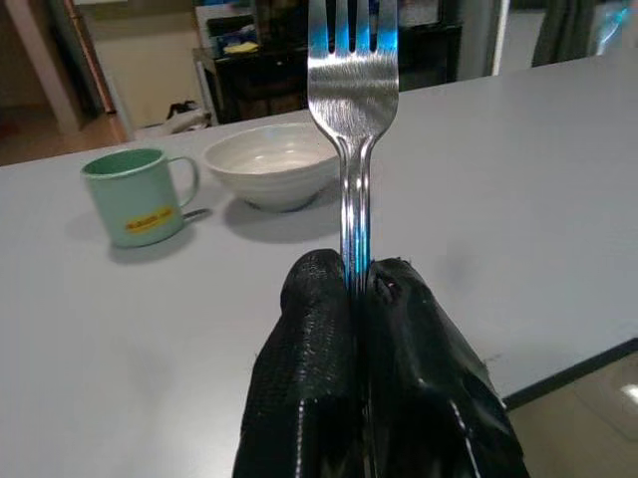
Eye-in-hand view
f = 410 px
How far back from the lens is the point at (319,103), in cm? approx. 11.7 centimeters
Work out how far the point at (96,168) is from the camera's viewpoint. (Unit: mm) approx. 384 millimeters
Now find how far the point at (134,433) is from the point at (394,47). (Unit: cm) approx. 23.2 centimeters
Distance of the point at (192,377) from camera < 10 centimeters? no
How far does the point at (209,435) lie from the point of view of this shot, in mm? approx. 220 millimeters
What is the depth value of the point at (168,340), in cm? approx. 28.3 centimeters
